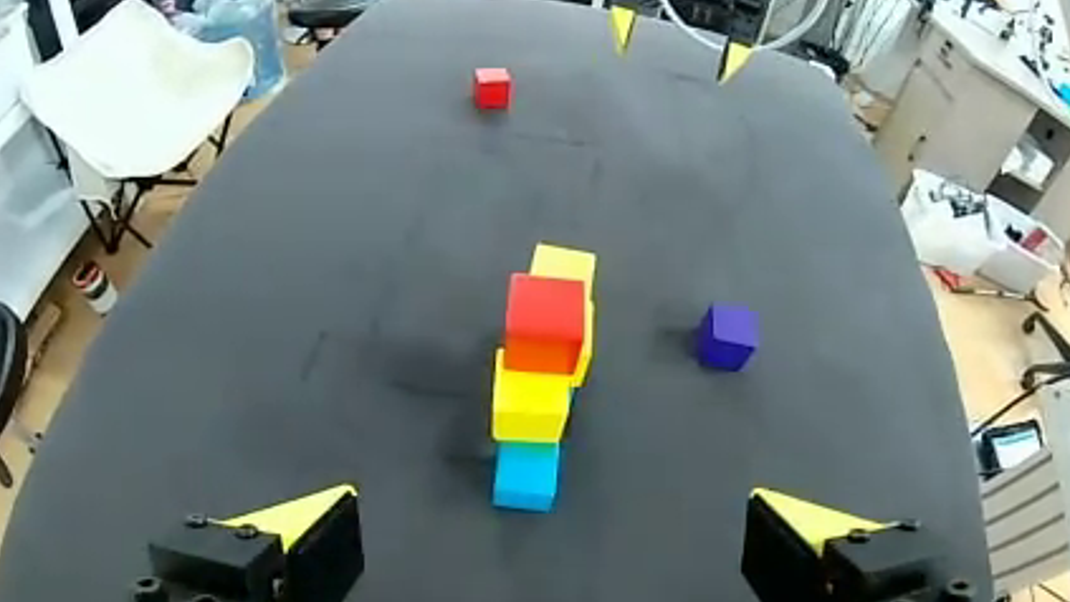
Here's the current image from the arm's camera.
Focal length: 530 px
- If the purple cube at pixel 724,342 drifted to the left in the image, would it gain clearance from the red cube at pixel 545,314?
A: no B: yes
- A
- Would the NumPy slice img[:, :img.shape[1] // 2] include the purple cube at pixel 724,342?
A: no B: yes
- A
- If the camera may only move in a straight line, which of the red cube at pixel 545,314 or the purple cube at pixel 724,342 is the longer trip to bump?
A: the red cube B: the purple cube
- B
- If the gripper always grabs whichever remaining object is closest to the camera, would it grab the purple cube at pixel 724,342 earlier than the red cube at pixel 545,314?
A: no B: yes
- A
